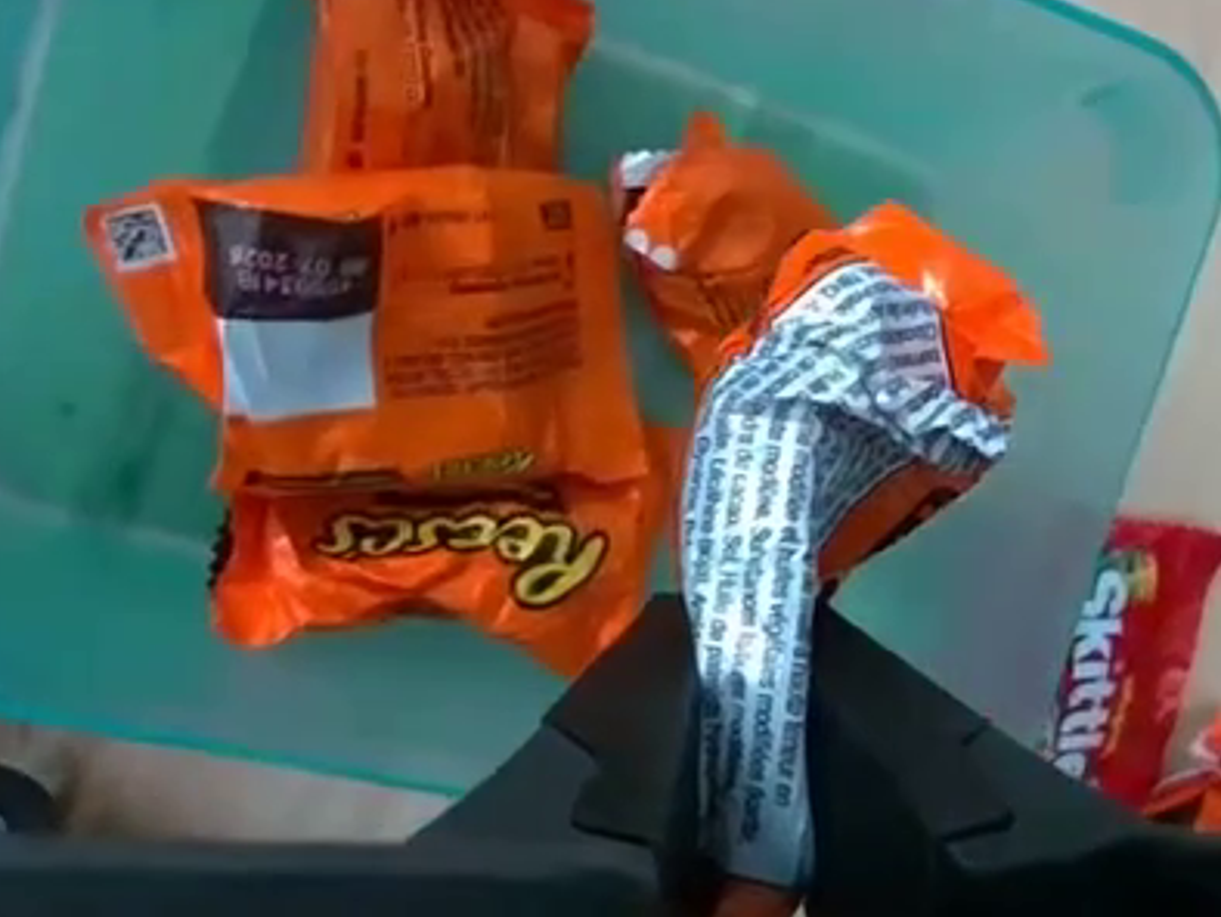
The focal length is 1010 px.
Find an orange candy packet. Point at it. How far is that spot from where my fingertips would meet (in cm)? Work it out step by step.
Where the fingertips would meet: at (744, 649), depth: about 11.0 cm
Orange candy packet: at (723, 206), depth: about 15.3 cm
Forward = object depth - fingertip depth = 15.3 - 11.0 = 4.3 cm
Right of the fingertips: about 0.1 cm
Down from the fingertips: about -6.0 cm
Total distance = sqrt(forward^2 + right^2 + down^2) = sqrt(4.3^2 + 0.1^2 + (-6.0)^2) = 7.4 cm
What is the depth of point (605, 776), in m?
0.067
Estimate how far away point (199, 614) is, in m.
0.178
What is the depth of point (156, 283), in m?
0.140
